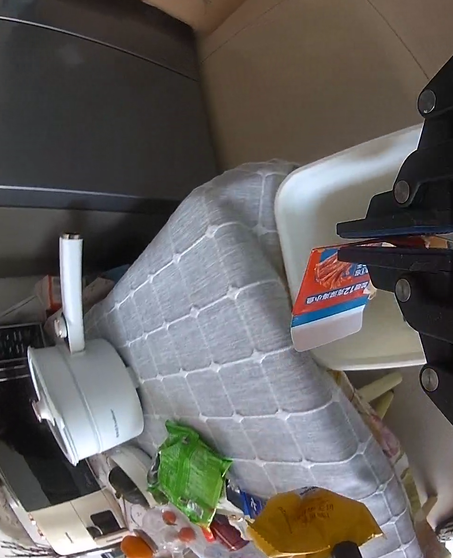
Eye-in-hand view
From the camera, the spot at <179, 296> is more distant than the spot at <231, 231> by 6.8 cm.
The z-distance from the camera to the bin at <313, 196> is 32.5 cm.
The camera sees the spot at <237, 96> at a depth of 66.2 cm.
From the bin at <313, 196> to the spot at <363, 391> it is 31.4 cm.
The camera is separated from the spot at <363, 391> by 40.1 cm.
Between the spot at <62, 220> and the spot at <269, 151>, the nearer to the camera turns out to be the spot at <62, 220>.
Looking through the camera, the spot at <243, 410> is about 32.1 cm away.
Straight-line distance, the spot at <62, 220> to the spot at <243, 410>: 46.4 cm.
